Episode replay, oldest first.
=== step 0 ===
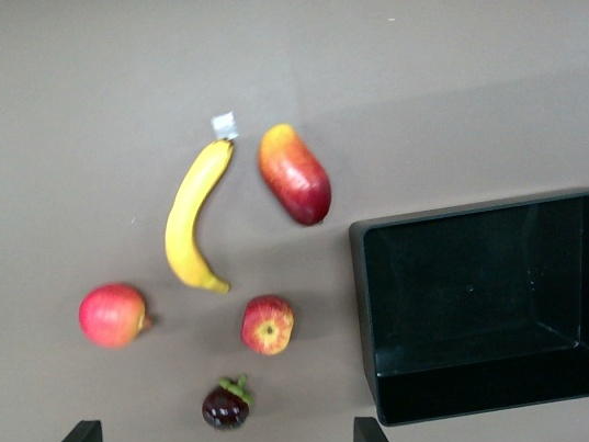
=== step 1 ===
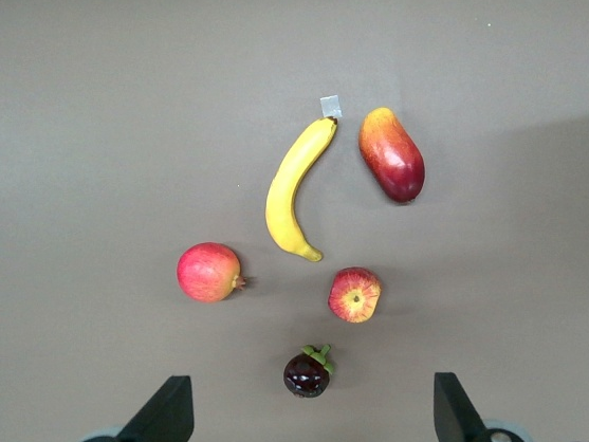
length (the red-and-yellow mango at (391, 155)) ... 11 cm
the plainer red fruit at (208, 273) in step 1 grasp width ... 8 cm
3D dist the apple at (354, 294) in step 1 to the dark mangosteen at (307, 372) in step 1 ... 13 cm
